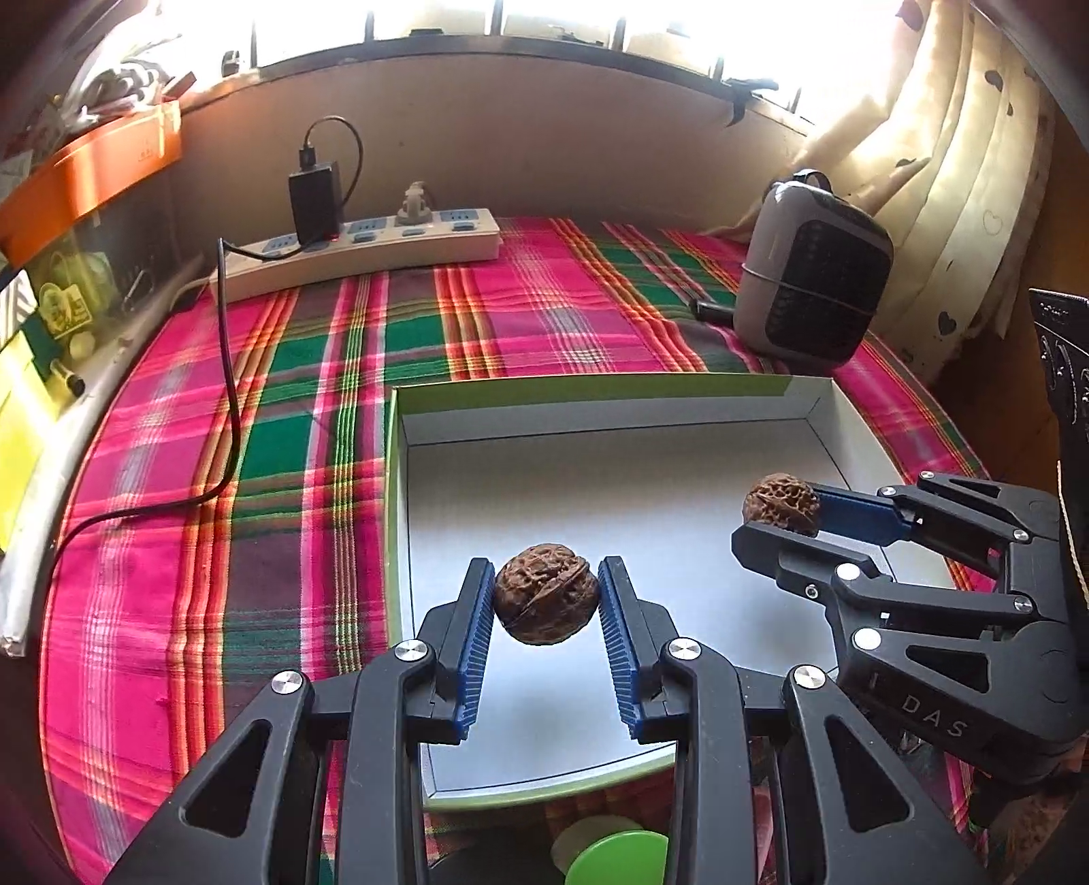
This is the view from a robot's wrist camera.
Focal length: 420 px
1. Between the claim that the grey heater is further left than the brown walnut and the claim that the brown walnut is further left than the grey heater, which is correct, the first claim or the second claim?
The second claim
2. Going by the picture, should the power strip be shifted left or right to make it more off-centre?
Left
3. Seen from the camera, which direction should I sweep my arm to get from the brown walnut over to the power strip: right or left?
Left
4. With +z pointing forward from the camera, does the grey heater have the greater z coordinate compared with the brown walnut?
Yes
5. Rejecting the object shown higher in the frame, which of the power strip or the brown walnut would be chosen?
The brown walnut
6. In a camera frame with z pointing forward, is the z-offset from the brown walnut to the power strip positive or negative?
Positive
